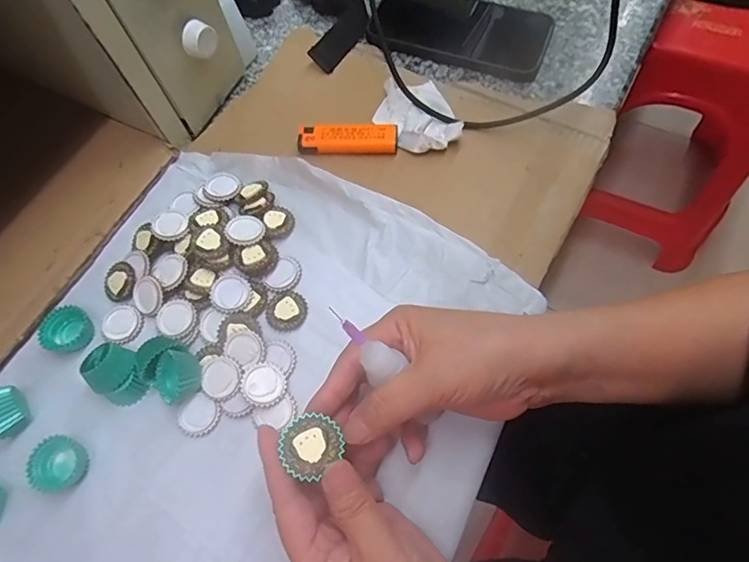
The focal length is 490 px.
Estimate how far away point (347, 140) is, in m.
0.388
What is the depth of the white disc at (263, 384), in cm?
31.6
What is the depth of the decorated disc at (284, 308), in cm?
34.2
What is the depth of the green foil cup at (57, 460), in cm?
30.8
